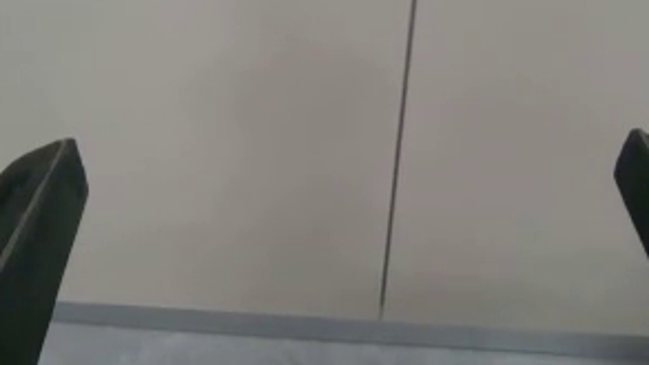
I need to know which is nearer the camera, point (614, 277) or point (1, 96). Point (1, 96).
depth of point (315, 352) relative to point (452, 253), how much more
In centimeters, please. 17.1cm.
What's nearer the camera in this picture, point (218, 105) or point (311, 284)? Point (218, 105).
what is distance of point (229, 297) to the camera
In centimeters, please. 76.3cm.
